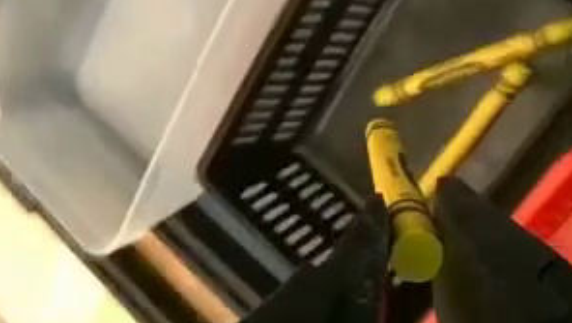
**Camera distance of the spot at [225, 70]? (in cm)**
24.5

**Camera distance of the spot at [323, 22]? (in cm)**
24.2

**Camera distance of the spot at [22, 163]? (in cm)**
31.6

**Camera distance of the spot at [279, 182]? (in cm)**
28.0

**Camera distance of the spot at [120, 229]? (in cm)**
28.8

